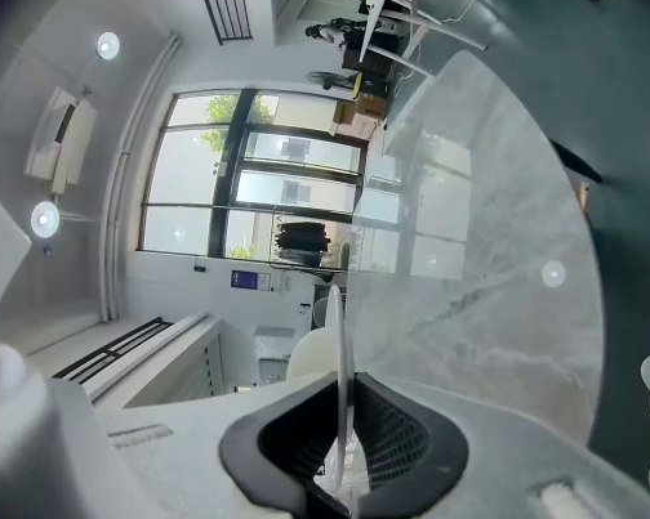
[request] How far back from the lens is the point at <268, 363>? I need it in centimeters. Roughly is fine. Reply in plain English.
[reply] The range from the camera to the point at <268, 363> is 296 cm.
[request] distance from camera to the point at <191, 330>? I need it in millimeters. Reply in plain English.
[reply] The distance from the camera to the point at <191, 330> is 2659 mm.
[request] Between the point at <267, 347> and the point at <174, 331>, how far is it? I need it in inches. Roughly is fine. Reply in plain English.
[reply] The 3D distance between the point at <174, 331> and the point at <267, 347> comes to 56 in.
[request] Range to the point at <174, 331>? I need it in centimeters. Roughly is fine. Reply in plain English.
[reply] Seen from the camera, the point at <174, 331> lies at a depth of 235 cm.
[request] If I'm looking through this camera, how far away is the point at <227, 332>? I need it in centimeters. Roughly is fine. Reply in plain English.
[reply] Measured from the camera, the point at <227, 332> is 330 cm away.
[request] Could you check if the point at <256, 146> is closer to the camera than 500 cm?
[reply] yes
